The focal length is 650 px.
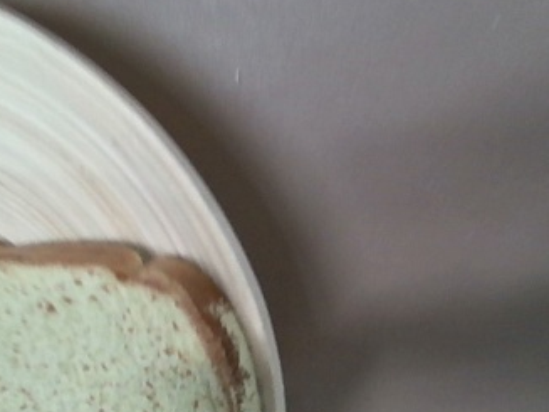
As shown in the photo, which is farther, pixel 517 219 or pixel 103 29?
pixel 103 29

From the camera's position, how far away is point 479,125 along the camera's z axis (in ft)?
0.697

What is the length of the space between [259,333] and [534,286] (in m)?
0.094

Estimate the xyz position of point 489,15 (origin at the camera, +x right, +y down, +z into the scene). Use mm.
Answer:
(67, -59, 206)

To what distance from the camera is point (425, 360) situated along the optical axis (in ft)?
0.762

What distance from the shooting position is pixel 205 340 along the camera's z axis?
0.641 ft

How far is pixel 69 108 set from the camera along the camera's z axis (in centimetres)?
21.2

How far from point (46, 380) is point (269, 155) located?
0.112m

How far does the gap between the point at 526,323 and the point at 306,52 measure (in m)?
0.118

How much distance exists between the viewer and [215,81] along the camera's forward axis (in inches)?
9.12

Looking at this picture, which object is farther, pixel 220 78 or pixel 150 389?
pixel 220 78

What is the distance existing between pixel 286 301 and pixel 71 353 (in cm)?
7.8

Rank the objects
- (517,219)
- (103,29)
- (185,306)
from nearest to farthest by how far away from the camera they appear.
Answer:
(185,306) < (517,219) < (103,29)

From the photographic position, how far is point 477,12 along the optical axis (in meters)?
0.206

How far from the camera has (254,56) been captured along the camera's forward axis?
0.226 metres

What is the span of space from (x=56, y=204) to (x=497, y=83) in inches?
6.12

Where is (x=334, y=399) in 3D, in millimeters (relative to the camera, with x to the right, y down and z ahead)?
(23, 73, 244)

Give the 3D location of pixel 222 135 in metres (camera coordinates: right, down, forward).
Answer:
(-0.019, -0.025, 0.235)

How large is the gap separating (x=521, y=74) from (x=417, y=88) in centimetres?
3.2

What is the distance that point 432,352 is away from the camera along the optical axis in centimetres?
23.1

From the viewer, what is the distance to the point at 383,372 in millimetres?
237

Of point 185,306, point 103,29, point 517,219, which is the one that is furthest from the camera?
point 103,29
